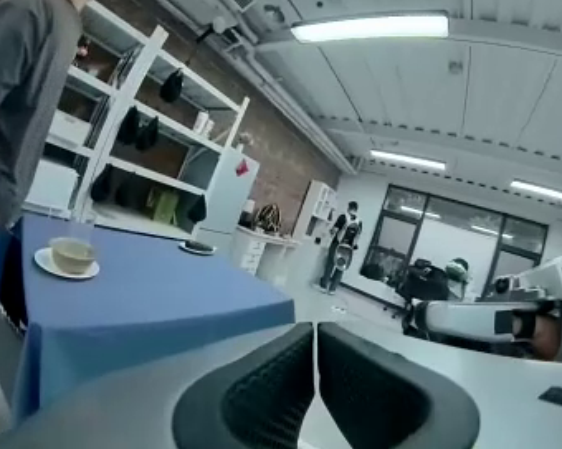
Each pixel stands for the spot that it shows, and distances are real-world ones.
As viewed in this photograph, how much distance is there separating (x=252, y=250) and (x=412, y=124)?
273.9 centimetres

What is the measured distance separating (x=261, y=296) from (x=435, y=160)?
3298 mm

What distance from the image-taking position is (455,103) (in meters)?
2.11

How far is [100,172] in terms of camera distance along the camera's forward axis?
56.85 inches

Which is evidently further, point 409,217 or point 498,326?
point 409,217

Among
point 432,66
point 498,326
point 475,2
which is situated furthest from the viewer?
point 432,66

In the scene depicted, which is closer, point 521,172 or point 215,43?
point 215,43

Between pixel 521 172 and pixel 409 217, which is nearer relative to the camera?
pixel 521 172

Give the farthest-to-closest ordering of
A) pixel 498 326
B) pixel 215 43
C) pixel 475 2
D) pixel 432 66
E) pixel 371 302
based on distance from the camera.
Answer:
pixel 371 302 → pixel 215 43 → pixel 432 66 → pixel 475 2 → pixel 498 326

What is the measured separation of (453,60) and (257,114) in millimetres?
2369

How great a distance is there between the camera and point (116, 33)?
1.29 m

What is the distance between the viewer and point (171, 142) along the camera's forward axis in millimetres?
2331

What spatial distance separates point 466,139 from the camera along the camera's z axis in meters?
2.62

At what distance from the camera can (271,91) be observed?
278.8cm

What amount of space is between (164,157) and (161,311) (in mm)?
2197

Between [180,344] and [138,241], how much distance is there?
0.54m

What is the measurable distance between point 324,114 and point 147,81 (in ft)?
8.99

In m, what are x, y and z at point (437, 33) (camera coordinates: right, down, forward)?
(0.943, -1.174, 1.096)

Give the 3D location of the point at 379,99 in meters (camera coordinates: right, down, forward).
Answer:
(1.225, -1.577, 2.757)

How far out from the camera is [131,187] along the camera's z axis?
1.61 metres

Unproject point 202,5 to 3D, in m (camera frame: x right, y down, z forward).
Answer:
(-0.742, -1.878, 1.682)

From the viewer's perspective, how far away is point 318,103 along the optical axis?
11.493 feet

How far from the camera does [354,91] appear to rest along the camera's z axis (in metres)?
2.81
